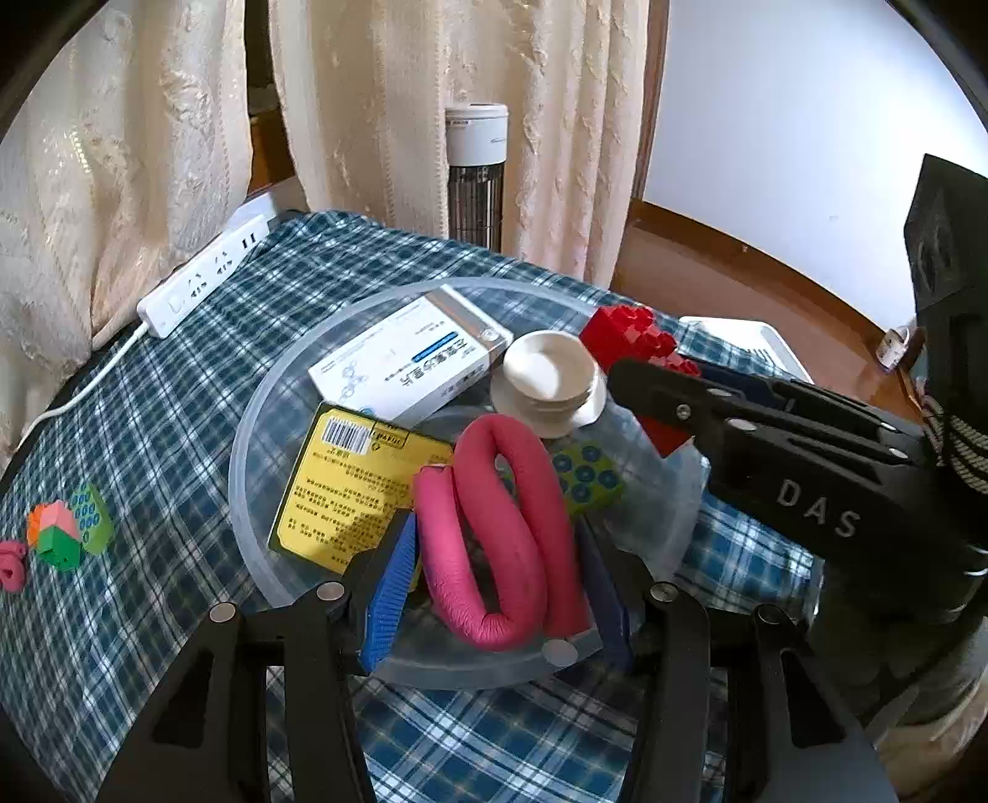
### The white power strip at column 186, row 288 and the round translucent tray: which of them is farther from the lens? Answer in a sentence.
I think the white power strip.

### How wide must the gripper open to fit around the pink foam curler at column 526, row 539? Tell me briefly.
About 44 mm, judging by the image.

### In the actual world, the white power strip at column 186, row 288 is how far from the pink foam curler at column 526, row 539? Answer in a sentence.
The distance is about 398 mm.

